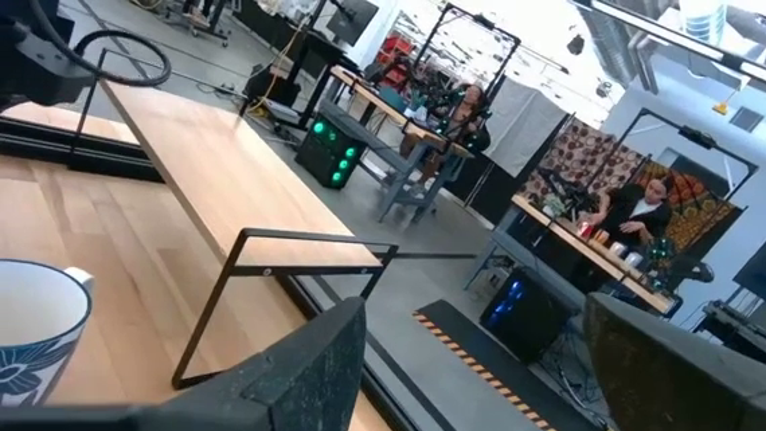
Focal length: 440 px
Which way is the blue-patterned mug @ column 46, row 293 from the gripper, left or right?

Left.

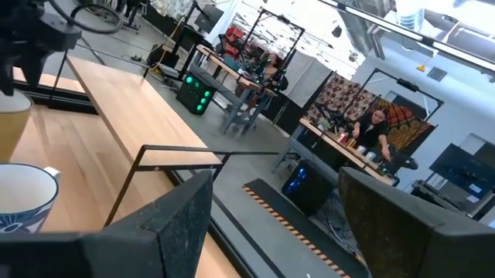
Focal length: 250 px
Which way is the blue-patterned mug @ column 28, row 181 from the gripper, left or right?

Left.

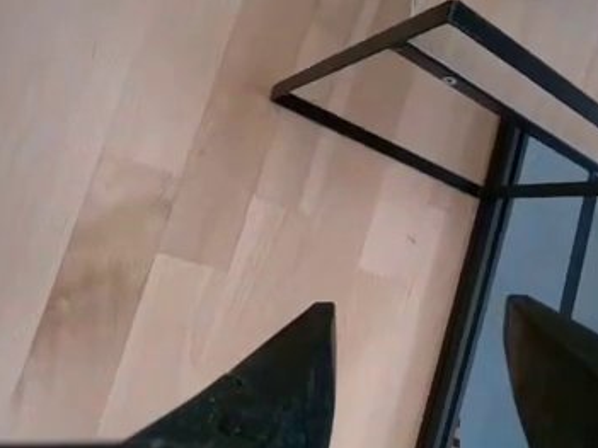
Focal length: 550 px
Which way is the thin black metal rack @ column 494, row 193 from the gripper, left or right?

Right.

